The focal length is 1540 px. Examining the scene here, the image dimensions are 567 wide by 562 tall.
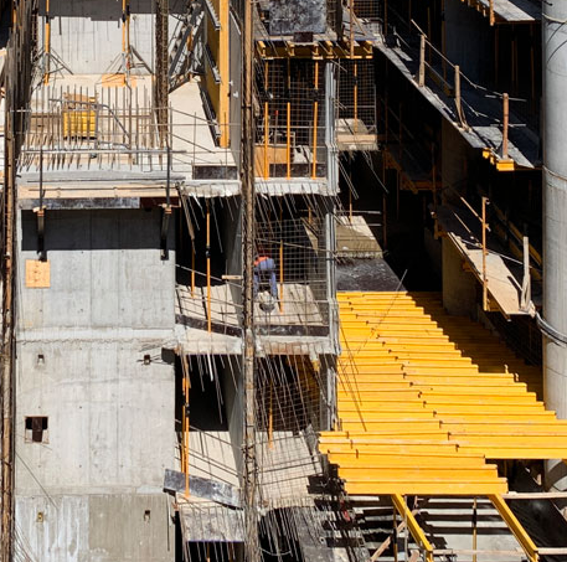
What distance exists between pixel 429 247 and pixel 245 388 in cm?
1015

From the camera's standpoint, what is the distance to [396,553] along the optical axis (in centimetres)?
1830

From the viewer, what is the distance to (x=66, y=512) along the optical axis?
19.1 m

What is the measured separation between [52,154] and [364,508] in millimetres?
5976

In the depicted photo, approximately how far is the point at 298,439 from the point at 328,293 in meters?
2.20

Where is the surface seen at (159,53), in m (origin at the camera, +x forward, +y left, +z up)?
(20.03, 1.62, 2.98)

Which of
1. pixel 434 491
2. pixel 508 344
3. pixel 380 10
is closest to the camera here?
pixel 434 491

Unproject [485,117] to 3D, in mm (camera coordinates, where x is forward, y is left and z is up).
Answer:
(22952, -2990, 2430)

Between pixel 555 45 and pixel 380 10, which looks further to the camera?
pixel 380 10

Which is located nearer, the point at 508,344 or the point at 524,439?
the point at 524,439

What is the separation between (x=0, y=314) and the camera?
19.6 m

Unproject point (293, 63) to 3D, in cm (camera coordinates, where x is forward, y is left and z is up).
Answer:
(2124, -14, 301)

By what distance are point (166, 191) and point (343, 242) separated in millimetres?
10661

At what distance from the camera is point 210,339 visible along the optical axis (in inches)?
747

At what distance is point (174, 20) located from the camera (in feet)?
79.8

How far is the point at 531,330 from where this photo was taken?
22.8 meters

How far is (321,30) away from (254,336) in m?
4.13

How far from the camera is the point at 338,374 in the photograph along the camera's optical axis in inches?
831

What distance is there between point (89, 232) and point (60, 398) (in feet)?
6.82

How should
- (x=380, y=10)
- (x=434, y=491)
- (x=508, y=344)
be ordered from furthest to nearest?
1. (x=380, y=10)
2. (x=508, y=344)
3. (x=434, y=491)

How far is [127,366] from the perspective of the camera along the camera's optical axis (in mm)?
18945

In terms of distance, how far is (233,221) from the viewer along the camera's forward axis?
67.4 feet

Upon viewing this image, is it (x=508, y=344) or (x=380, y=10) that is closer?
(x=508, y=344)
